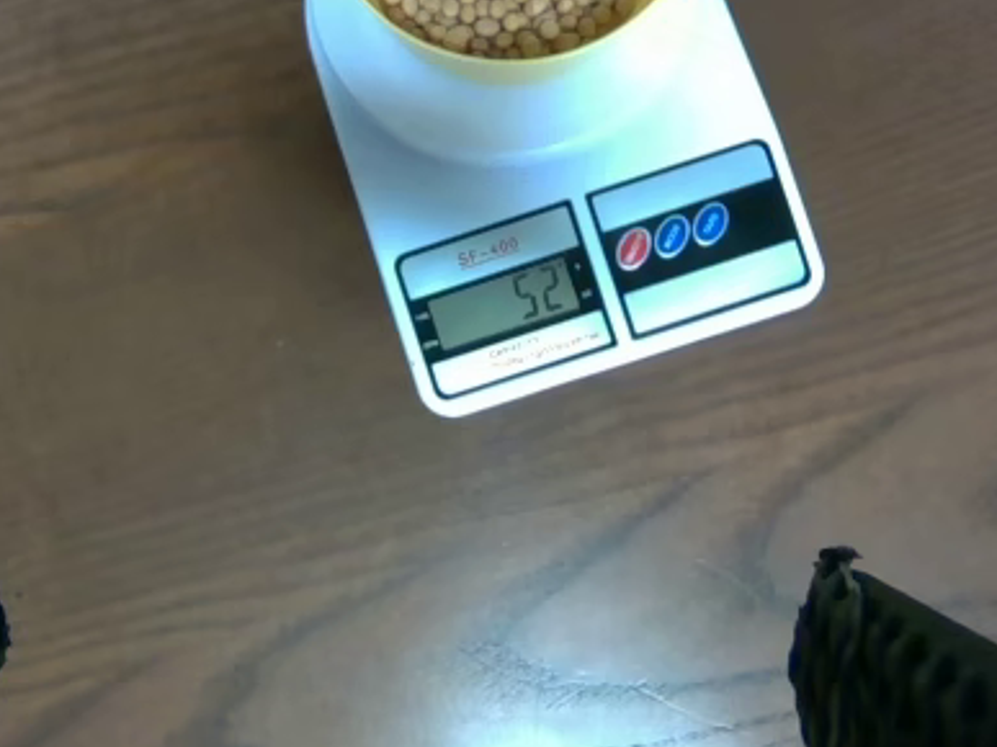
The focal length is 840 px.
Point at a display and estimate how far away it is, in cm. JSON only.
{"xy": [521, 297], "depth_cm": 30.5}
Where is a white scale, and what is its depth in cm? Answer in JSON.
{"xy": [596, 243], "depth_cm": 30.2}
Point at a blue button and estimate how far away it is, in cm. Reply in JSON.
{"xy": [712, 217], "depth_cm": 30.0}
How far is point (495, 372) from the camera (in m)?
0.30
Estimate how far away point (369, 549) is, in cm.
31.5
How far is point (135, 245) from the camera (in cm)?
34.0
